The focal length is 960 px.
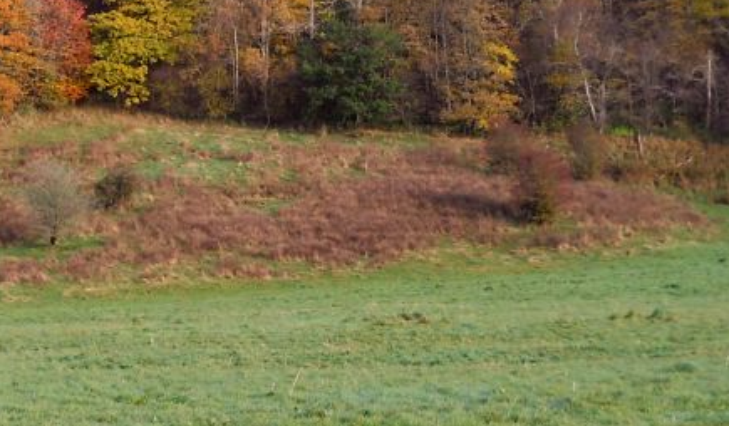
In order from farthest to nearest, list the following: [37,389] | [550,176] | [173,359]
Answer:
[550,176], [173,359], [37,389]

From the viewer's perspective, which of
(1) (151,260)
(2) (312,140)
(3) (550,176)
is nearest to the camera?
(1) (151,260)

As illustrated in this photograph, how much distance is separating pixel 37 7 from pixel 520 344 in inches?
1780

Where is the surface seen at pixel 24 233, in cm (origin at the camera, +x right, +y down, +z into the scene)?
(-1415, 89, 3891)

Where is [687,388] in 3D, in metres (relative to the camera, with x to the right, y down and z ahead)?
(4.63, 2.52, 14.67)

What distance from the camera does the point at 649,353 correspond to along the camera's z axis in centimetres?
1887

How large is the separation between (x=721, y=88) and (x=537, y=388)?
51.0 m

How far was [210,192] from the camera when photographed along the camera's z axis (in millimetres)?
45727

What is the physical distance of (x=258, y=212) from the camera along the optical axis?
43.8m

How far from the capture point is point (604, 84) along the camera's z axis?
58918 millimetres

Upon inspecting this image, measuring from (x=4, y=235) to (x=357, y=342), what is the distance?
931 inches

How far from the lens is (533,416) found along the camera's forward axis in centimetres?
1237

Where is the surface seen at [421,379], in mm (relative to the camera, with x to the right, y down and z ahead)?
(908, 2743, 16229)

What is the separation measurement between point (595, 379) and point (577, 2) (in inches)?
1959

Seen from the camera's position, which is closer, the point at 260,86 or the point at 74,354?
the point at 74,354

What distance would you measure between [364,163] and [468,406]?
39.0 meters

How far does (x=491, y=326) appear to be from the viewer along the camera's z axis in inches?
889

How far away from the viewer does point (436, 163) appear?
5275 cm

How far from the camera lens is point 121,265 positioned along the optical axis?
37001 millimetres

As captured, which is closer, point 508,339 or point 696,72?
point 508,339

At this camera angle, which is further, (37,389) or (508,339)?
(508,339)

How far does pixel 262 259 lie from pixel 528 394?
25458 millimetres

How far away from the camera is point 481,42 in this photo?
60.0 metres
